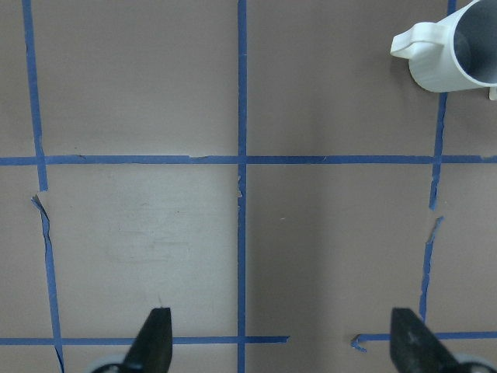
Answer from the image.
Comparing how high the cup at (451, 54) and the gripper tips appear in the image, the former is higher.
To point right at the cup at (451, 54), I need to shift 16.9 centimetres to the right and 16.0 centimetres up.
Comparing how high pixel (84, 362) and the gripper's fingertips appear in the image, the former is lower.
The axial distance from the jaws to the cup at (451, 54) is 18.8 centimetres.
